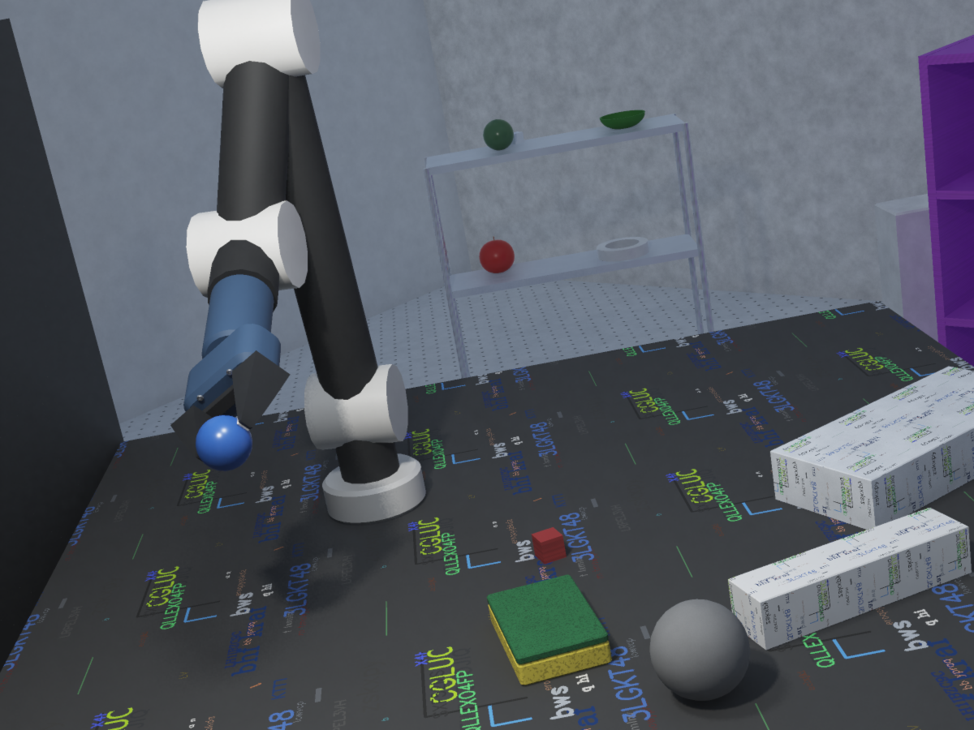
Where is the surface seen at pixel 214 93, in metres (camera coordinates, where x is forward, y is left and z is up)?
(4.472, 0.907, 0.904)

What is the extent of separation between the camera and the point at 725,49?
427.3cm

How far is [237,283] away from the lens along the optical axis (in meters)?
1.071

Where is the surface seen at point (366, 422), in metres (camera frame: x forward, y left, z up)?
(1.254, 0.112, -0.053)

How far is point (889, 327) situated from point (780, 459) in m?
0.478

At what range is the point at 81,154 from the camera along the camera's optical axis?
13.600 ft

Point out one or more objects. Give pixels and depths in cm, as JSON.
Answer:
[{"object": "ball", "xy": [700, 650], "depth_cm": 87.0}, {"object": "box", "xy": [850, 577], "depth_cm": 96.2}]

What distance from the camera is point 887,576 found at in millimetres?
974

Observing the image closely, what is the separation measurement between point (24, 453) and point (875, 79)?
10.658 feet

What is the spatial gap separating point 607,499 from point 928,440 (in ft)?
0.950

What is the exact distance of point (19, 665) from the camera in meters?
1.124

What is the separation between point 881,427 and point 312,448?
637mm

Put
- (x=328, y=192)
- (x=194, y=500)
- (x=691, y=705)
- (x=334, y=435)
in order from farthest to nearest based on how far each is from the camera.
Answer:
(x=194, y=500) > (x=334, y=435) > (x=328, y=192) > (x=691, y=705)

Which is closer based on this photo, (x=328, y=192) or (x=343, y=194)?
(x=328, y=192)

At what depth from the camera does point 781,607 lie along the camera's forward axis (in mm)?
945

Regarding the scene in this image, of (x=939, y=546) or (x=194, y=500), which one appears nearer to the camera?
(x=939, y=546)

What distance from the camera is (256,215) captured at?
1123mm

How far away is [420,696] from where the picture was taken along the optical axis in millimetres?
970
